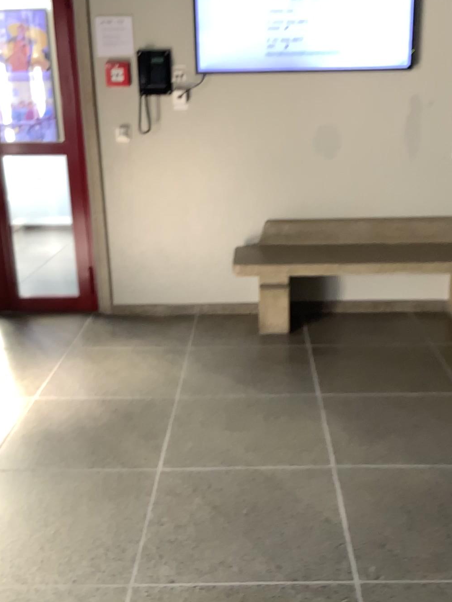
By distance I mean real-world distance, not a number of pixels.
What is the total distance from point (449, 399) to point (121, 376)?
1.62 metres

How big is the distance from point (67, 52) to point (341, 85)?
1.62 metres

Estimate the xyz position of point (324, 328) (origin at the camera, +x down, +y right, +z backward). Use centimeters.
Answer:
(17, 59, -437)

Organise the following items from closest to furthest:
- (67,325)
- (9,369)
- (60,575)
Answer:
1. (60,575)
2. (9,369)
3. (67,325)

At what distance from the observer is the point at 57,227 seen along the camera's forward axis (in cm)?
489

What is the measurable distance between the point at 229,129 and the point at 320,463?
2.34m

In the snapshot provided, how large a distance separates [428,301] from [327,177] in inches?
41.4

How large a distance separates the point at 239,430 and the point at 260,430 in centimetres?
9

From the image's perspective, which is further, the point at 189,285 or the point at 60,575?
the point at 189,285

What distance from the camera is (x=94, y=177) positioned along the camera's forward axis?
4.52 metres

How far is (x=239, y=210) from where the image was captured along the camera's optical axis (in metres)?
4.57

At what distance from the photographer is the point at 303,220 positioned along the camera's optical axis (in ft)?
14.9

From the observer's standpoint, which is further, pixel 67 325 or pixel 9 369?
pixel 67 325

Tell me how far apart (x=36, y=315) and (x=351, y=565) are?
3033 millimetres

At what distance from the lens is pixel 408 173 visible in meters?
4.46

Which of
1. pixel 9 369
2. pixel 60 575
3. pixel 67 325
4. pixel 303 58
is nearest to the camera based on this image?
pixel 60 575

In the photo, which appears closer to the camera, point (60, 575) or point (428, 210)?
point (60, 575)

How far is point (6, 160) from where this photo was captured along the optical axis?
484 centimetres

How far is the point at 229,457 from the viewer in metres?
2.92

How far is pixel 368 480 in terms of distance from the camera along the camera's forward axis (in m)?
2.71

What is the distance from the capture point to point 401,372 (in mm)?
3694

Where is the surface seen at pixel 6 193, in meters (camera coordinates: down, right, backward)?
(-0.70, -1.43, -4.79)

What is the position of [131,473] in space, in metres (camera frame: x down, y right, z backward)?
(0.67, -0.37, -2.82)
